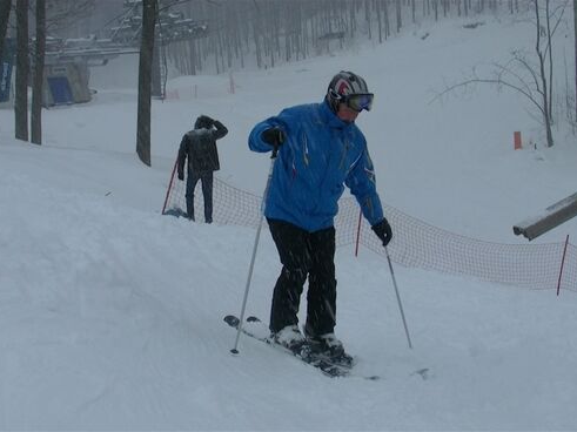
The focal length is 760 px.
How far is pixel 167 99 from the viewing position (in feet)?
160

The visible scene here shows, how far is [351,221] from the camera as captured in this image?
53.0 ft

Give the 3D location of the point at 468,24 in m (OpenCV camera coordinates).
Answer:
(14.32, -15.32, 61.22)

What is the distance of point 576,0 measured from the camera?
119 ft

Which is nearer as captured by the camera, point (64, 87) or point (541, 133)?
point (541, 133)

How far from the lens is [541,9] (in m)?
59.2

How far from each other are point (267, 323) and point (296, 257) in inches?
57.7

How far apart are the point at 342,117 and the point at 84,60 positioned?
4862cm

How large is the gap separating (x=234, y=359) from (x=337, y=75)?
1928 mm

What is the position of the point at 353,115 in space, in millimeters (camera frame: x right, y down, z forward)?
(418, -650, 4944)

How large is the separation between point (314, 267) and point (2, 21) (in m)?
16.0

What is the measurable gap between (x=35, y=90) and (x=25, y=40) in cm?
281

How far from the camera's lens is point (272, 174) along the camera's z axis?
5.13 meters

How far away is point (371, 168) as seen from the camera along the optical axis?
5.35 m

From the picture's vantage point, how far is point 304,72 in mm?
59586

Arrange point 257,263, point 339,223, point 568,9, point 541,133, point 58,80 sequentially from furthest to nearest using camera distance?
1. point 568,9
2. point 58,80
3. point 541,133
4. point 339,223
5. point 257,263

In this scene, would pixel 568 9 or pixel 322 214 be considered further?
pixel 568 9

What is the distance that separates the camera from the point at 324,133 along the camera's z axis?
4.98 m

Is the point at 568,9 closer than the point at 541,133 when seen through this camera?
No

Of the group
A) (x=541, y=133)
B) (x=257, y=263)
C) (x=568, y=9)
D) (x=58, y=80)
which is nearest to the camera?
(x=257, y=263)

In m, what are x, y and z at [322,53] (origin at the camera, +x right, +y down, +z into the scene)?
(3.57, -17.06, 79.93)

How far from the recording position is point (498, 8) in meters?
70.4

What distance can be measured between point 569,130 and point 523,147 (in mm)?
2236
